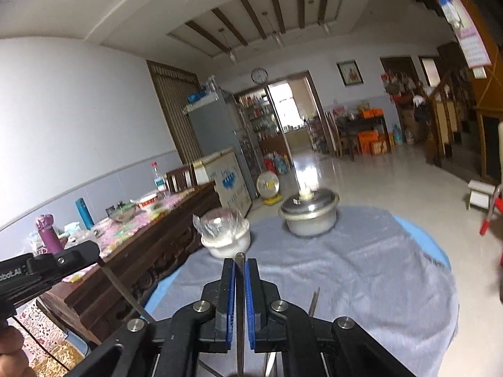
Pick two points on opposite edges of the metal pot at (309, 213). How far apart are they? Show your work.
Actual span ≈ 15.7 cm
Opposite edges: (307, 236), (309, 189)
Span in pixels = sqrt((309 - 307)^2 + (236 - 189)^2) = 47 px
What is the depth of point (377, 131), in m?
3.36
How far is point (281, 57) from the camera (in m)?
3.78
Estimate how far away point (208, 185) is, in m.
1.16
